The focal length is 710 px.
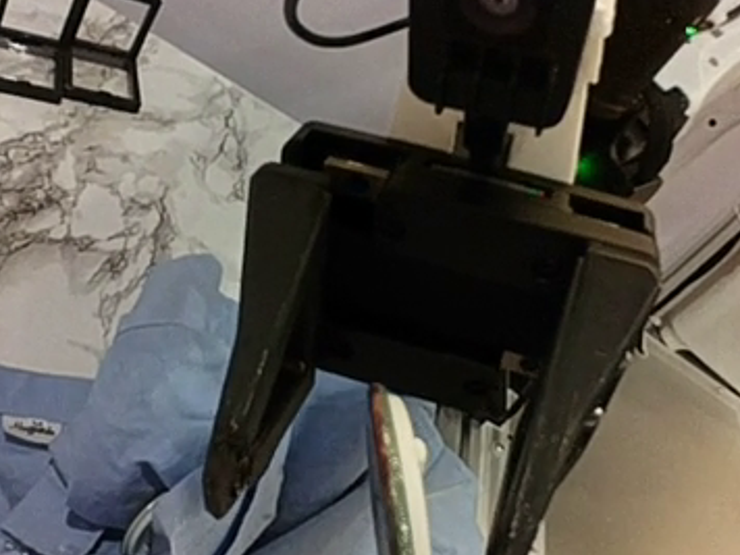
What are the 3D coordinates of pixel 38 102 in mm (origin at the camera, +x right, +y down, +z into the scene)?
(-266, -136, 514)

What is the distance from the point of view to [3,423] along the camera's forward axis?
0.337m

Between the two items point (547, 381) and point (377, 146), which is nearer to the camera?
point (547, 381)

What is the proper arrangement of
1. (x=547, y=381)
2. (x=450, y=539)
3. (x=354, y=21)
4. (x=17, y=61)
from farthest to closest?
(x=354, y=21) → (x=17, y=61) → (x=450, y=539) → (x=547, y=381)

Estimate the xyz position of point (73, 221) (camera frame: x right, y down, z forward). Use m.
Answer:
(-0.206, -0.037, 0.463)

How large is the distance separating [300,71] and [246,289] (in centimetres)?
63.6

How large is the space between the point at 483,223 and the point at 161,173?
43.0 cm

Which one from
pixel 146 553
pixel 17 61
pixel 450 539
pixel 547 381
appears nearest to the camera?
pixel 547 381

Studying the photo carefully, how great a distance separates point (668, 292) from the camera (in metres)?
0.835

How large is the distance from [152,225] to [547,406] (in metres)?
0.419

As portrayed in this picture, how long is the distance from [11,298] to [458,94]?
1.128 ft

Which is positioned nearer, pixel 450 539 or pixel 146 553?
pixel 146 553

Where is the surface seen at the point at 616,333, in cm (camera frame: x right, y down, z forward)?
(5.3, 1.2, 14.6)

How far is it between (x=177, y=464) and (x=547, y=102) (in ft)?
0.681

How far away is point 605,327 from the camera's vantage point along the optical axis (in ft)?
0.481

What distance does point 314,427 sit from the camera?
1.382 ft

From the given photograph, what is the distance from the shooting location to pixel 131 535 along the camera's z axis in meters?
0.269

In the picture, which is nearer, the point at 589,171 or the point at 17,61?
the point at 589,171

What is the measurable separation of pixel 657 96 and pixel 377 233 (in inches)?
6.99

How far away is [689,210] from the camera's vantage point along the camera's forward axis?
2.538 ft

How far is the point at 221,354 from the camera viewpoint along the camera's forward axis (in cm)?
32.0

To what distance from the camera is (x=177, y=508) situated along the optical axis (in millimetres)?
249

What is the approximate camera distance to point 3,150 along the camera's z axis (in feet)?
1.521
